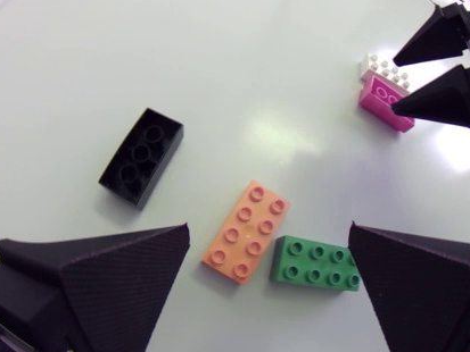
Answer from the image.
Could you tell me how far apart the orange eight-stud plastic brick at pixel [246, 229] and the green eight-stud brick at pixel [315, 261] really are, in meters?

~0.051 meters

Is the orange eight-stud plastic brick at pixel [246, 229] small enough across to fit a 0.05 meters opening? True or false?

True.

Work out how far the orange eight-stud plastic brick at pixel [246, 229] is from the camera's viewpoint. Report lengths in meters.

The orange eight-stud plastic brick at pixel [246, 229] sits about 0.159 meters away.

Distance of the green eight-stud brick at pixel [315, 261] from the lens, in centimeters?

Somewhere near 16.2 centimeters.

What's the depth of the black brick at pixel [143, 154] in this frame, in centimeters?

I'd estimate 16.1 centimeters.

